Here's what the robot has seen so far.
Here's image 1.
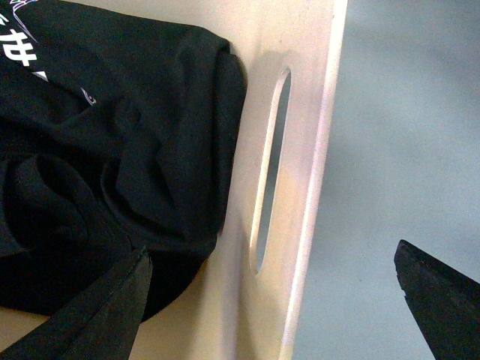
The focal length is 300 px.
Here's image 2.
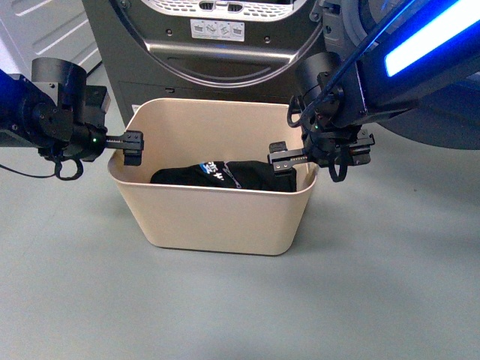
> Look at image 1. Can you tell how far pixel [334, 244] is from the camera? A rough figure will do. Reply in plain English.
Along the camera's viewing axis, pixel [334, 244] is 0.32 m out.
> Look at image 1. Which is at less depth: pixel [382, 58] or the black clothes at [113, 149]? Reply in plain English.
From the camera's viewpoint, the closer of pixel [382, 58] and the black clothes at [113, 149] is the black clothes at [113, 149].
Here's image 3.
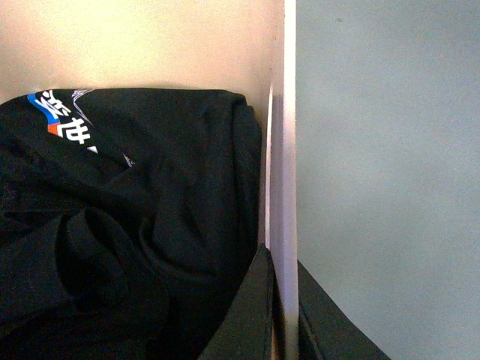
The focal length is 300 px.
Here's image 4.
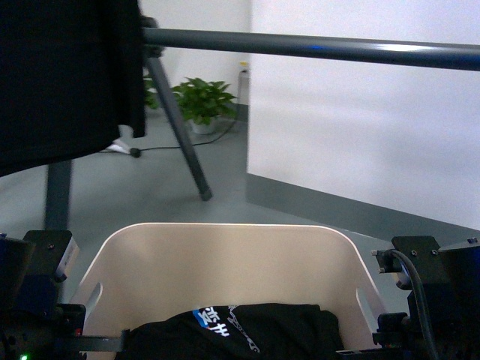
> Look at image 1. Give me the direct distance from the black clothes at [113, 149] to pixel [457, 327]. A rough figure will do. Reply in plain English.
The black clothes at [113, 149] and pixel [457, 327] sit about 0.24 m from each other.
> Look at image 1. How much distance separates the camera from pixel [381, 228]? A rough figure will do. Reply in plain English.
The depth at pixel [381, 228] is 0.32 m.
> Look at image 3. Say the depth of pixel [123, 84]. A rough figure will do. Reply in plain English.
From the lens, pixel [123, 84] is about 0.26 m away.
